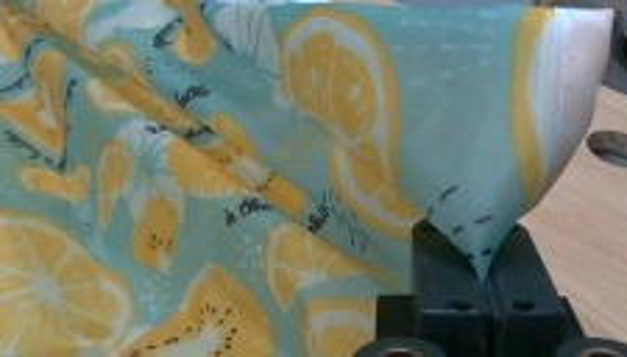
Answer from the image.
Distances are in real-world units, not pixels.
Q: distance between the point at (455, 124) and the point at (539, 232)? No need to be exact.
I get 11 inches.

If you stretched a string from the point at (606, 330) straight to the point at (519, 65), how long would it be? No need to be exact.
~10 inches

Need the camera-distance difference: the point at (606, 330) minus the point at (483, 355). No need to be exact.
9 inches behind.

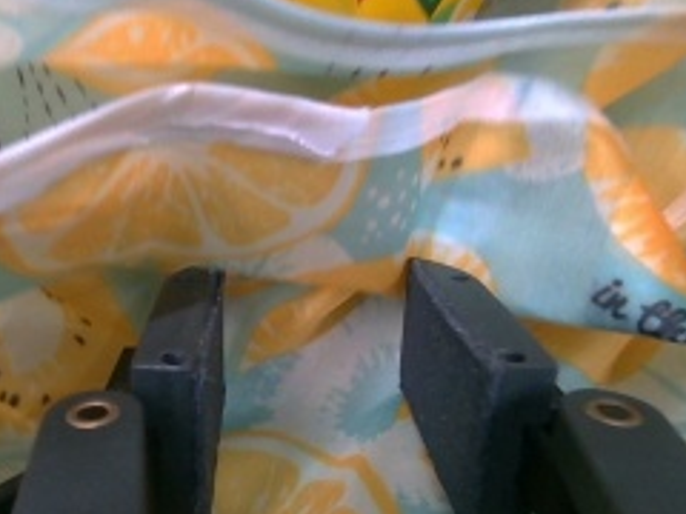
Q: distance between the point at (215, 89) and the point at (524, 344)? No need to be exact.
I get 2 inches.

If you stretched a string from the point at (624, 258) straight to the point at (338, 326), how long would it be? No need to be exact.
~2 inches

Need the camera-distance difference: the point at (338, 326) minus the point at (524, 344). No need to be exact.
1 inch behind.

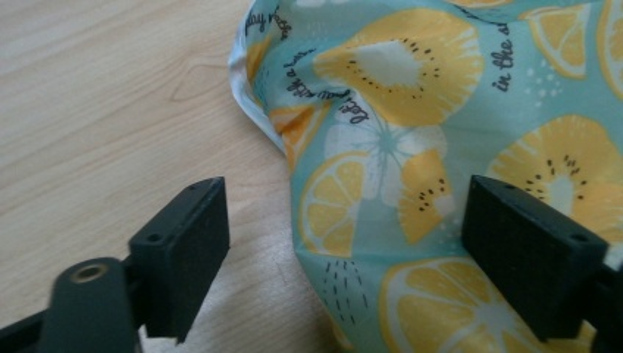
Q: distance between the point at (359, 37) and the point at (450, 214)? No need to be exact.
I get 3 inches.

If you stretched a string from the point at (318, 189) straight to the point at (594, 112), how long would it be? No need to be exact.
~4 inches

